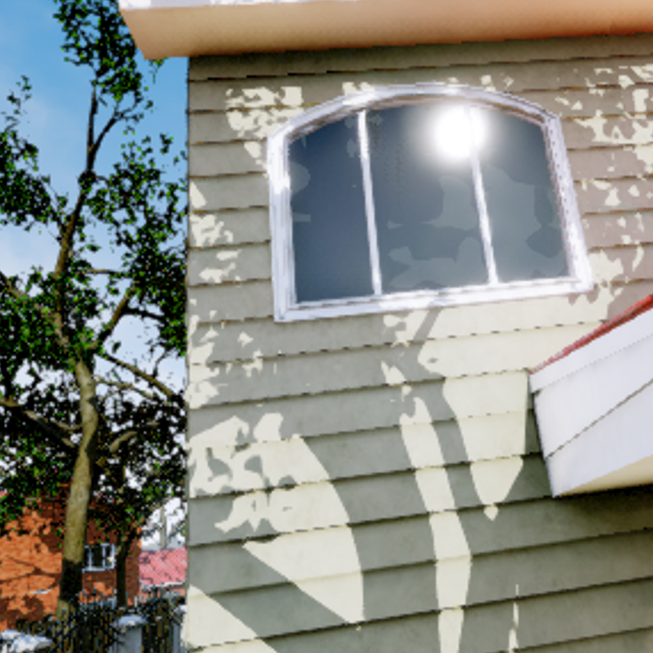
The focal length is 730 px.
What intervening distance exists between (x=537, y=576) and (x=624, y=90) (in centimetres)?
334

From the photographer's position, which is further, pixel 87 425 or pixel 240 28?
pixel 87 425

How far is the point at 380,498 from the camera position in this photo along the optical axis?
422 centimetres

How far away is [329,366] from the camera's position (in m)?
4.48

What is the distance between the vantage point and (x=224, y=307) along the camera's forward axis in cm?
465

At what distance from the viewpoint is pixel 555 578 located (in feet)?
13.1

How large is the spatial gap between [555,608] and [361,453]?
1.37m

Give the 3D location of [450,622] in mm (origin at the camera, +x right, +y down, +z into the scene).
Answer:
(688, 1575, 3995)

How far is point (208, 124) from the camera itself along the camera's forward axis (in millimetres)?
5057

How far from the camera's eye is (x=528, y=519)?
4.09 metres

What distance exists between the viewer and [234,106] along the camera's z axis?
5073mm

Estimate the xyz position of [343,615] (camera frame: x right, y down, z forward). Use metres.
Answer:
(0.12, 1.52, 4.07)

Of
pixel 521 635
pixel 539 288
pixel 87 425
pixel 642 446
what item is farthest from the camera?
pixel 87 425

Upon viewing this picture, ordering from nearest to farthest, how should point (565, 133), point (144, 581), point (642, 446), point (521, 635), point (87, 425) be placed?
point (642, 446)
point (521, 635)
point (565, 133)
point (87, 425)
point (144, 581)

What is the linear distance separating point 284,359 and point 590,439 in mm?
1993

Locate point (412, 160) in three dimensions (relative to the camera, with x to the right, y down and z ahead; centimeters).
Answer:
(59, -114, 489)

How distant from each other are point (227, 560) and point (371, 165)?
8.42ft

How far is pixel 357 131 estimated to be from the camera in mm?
4999

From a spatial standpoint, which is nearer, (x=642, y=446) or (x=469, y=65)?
(x=642, y=446)

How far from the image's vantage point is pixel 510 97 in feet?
16.0

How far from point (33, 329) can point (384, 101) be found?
598 inches

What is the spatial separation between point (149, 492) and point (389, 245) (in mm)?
22573

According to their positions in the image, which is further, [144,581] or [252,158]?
[144,581]
